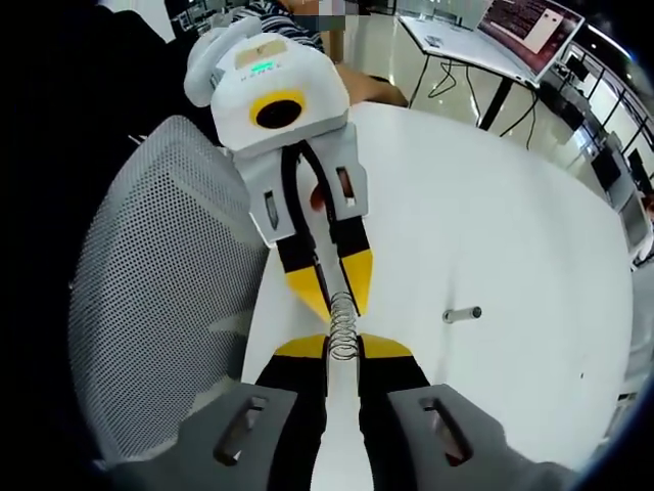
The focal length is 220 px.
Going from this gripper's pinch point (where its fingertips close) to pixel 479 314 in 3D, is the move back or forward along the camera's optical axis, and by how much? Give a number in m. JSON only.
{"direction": "forward", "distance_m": 0.026}

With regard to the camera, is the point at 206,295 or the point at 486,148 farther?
the point at 486,148

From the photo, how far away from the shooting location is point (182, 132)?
134mm

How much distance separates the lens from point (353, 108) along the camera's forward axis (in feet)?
1.127

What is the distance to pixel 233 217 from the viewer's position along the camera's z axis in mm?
216

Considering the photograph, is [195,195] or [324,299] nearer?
[324,299]

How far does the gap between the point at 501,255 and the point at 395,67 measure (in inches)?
96.13

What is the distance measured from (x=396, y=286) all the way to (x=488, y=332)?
135 mm

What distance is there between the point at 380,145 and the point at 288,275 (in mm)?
255

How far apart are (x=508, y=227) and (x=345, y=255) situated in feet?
0.892

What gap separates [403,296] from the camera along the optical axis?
8.68 inches

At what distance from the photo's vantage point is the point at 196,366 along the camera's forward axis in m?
0.169

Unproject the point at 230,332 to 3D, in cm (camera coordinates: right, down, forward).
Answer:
(-12.3, 10.7, 21.7)

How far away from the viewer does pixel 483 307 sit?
0.208 meters

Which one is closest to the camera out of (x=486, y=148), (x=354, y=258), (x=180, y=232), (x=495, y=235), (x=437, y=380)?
(x=354, y=258)

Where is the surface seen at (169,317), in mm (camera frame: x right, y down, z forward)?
(-156, 71, 149)

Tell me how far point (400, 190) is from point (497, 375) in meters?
0.277

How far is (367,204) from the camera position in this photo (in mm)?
137

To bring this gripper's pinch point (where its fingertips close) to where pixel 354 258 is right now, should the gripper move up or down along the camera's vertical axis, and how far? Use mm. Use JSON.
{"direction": "up", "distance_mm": 51}

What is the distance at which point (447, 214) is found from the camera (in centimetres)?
25.6

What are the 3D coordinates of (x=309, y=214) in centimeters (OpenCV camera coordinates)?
(-3.2, -3.4, 26.3)

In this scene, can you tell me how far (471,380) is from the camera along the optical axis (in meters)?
0.175

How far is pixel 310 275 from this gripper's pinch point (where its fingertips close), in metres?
0.047

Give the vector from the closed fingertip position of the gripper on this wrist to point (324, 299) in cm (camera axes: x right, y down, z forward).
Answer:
(-1.2, -2.4, 1.6)

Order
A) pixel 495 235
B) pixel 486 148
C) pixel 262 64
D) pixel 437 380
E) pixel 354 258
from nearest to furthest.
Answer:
1. pixel 262 64
2. pixel 354 258
3. pixel 437 380
4. pixel 495 235
5. pixel 486 148

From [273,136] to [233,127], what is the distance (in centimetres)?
2.4
